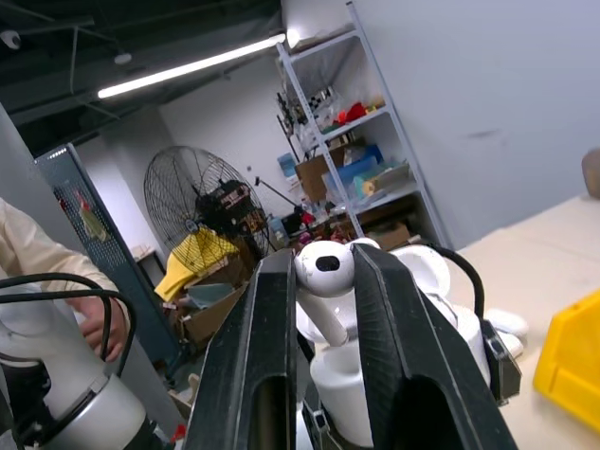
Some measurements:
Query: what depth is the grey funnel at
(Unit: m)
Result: I can't spot any grey funnel.
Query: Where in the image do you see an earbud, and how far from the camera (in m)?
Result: (x=324, y=269), 0.098 metres
